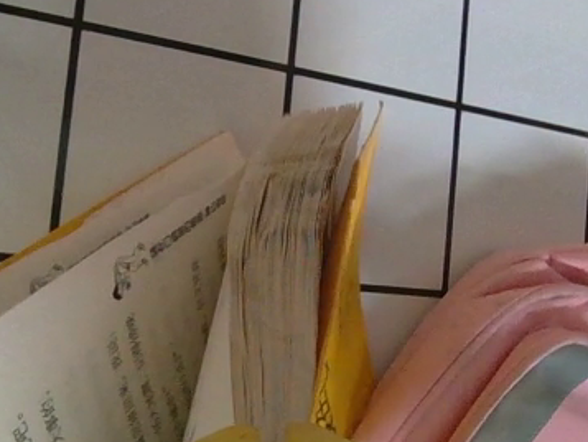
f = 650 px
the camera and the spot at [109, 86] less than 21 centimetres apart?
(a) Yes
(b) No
b
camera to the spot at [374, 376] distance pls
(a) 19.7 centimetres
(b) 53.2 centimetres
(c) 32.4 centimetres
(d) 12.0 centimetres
c
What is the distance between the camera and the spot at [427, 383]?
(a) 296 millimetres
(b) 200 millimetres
a
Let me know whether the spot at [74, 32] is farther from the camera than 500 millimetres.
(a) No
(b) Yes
a
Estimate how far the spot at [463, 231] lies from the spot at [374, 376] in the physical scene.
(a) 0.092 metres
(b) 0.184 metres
a
